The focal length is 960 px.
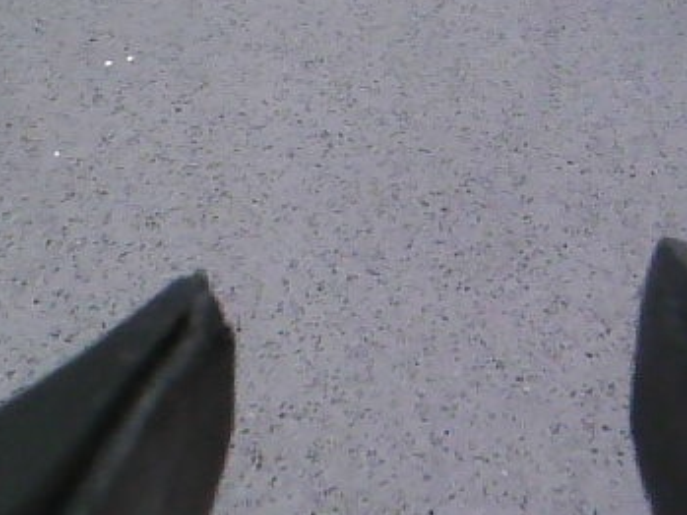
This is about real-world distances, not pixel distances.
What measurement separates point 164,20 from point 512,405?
323 mm

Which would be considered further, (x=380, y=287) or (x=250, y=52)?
(x=250, y=52)

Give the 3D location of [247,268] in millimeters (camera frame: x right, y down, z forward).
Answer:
(-42, 4, 436)

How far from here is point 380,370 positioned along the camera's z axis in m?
0.395

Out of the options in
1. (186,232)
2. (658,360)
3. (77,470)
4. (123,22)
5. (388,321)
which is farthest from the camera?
(123,22)

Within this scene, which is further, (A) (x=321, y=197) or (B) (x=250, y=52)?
(B) (x=250, y=52)

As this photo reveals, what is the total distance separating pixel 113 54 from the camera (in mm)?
549

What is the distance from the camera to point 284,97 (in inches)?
20.40

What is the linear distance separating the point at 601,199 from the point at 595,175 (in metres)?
0.016

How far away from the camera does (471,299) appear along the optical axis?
0.418 meters

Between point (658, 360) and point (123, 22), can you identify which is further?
point (123, 22)

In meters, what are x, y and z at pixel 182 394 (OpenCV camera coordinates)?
(-0.015, 0.013, 0.099)

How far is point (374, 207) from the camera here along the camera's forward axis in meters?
0.458

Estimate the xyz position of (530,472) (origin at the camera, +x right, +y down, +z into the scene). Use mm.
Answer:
(69, 78, 362)

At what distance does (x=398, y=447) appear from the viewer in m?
0.372

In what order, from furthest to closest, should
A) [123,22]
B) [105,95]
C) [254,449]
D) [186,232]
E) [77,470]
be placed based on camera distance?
[123,22], [105,95], [186,232], [254,449], [77,470]

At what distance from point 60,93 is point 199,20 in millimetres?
94

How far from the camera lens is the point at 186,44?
21.77 inches

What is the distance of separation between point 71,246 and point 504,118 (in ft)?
0.722

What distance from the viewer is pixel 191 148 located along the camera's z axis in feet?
1.614

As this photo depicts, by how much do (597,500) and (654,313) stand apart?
0.852 feet

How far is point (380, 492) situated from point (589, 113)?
0.798 feet

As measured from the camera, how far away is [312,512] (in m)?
0.357
